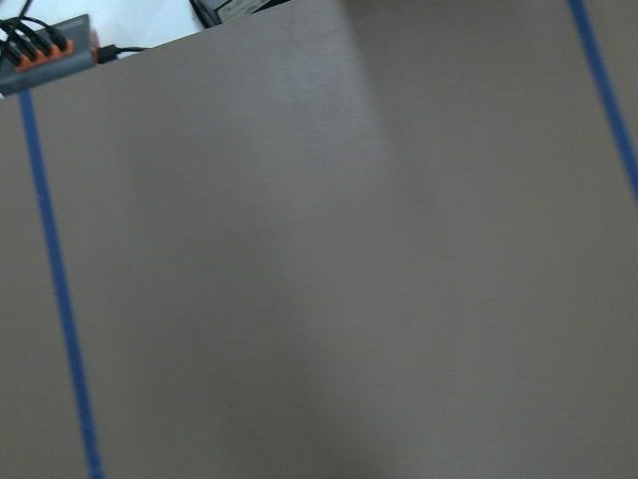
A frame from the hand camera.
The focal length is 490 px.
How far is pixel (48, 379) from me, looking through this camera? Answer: 0.339m
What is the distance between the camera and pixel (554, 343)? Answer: 0.318m
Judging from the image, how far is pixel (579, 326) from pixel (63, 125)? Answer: 0.385m
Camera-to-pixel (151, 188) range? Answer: 0.349m
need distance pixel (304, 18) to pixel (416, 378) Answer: 0.263m
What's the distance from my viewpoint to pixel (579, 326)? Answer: 0.318m
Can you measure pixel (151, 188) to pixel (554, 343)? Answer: 0.292m
